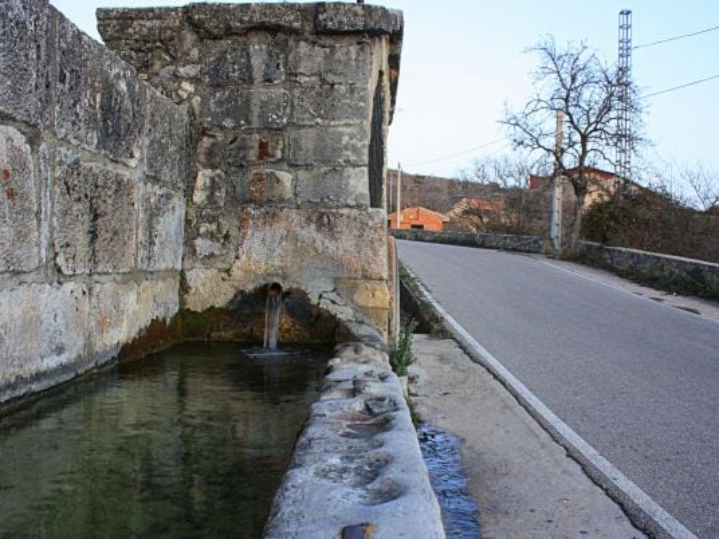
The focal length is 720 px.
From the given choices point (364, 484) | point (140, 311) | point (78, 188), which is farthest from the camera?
point (140, 311)

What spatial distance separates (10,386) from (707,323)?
10.7 metres

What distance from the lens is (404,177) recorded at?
74215 millimetres

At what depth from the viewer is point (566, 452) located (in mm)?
4437

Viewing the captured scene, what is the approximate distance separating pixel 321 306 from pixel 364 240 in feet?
1.70

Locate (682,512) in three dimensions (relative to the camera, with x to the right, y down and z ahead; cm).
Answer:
(160, 121, 357)

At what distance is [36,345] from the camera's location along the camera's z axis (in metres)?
2.83

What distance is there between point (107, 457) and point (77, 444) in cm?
17

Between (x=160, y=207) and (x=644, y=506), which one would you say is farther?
(x=160, y=207)

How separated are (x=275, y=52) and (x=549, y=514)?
3.24 meters

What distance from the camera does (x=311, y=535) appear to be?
4.95ft

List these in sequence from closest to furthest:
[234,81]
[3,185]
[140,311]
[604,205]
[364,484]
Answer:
[364,484] → [3,185] → [140,311] → [234,81] → [604,205]

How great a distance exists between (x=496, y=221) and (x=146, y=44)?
33313mm

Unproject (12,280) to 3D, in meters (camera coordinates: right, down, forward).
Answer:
(-1.27, 0.04, 2.62)

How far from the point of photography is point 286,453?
2.47m

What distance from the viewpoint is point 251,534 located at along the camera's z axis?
1.82 meters

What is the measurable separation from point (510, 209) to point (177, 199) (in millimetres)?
34178

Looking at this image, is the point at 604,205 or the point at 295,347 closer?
the point at 295,347

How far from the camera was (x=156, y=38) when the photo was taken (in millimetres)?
4809

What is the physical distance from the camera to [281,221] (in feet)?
15.6

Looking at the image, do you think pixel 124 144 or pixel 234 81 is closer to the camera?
pixel 124 144

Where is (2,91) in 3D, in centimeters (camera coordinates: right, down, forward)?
(-123, -61, 247)

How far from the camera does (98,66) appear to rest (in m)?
3.26
